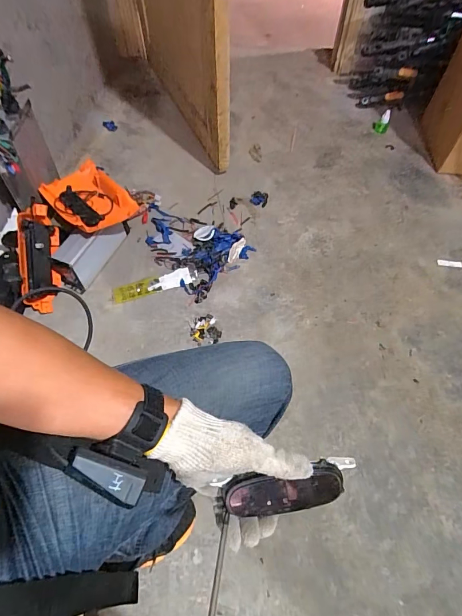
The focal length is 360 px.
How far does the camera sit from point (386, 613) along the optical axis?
25.41 inches

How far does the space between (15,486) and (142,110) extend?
1.752m

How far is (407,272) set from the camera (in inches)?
41.57

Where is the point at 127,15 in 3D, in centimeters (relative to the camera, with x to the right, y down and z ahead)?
(-45.4, -128.1, 158.0)

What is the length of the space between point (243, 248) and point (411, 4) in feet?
4.174

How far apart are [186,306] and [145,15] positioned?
1377mm

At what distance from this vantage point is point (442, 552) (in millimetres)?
692

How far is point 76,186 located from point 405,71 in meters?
1.396

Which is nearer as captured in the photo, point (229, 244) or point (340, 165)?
point (229, 244)

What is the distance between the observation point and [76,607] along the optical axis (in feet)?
1.042

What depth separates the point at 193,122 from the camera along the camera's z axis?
145.6 cm

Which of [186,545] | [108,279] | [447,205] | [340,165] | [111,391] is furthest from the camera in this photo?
[340,165]

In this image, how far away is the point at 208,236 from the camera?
1.098 meters

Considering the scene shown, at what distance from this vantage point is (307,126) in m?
1.575

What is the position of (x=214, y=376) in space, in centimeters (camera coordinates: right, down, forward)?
(-2.0, 8.3, 43.0)

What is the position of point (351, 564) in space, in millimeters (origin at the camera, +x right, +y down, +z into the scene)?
(231, 492, 687)

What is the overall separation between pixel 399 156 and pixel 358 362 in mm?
934

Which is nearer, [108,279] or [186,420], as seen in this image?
[186,420]

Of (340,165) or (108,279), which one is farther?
(340,165)

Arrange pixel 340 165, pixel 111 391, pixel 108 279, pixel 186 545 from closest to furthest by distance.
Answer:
pixel 111 391 < pixel 186 545 < pixel 108 279 < pixel 340 165

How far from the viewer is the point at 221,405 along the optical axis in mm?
422

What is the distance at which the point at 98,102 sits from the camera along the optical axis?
5.110ft

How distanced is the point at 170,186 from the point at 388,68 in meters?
1.033
